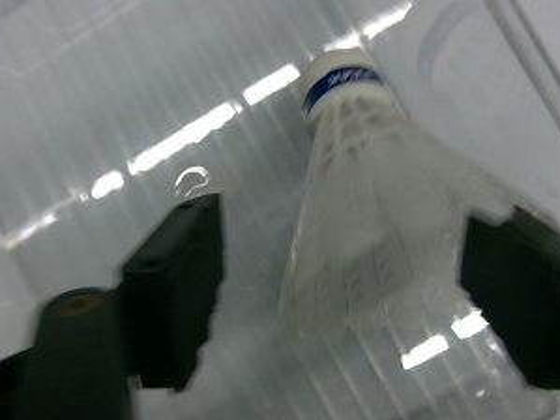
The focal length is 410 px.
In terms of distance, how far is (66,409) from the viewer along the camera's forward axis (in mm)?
51

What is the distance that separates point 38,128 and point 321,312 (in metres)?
0.123

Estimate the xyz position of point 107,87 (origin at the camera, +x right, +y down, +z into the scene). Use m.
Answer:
(-0.062, -0.044, 0.151)

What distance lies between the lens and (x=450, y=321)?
0.440 ft

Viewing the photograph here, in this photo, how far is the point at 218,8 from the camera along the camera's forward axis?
146mm

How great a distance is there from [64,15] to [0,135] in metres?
0.050

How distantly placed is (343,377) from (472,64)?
11.6cm

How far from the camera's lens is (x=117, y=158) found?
151mm

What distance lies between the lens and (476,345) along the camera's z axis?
0.436 ft

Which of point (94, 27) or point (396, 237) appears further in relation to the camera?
point (94, 27)

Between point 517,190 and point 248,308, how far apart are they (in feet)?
0.329

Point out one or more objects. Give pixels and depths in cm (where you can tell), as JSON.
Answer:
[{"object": "white shuttlecock", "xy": [369, 201], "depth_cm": 13.1}, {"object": "clear plastic tray", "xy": [51, 105]}]

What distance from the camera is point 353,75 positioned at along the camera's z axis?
0.123 m

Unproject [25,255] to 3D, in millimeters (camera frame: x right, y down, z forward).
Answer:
(-94, 17, 156)

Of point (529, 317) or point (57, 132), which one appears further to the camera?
point (57, 132)

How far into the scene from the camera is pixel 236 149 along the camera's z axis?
0.144 m

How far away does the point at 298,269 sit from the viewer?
14.1 centimetres

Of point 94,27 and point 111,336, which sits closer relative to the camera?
point 111,336
